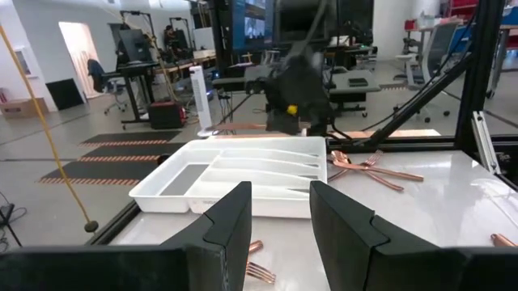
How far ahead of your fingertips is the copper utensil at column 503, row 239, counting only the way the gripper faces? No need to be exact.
Approx. 207 millimetres

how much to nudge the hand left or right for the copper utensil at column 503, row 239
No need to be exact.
Right by 332 millimetres

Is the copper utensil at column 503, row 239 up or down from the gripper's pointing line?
Down

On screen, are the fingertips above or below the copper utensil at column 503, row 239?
Above

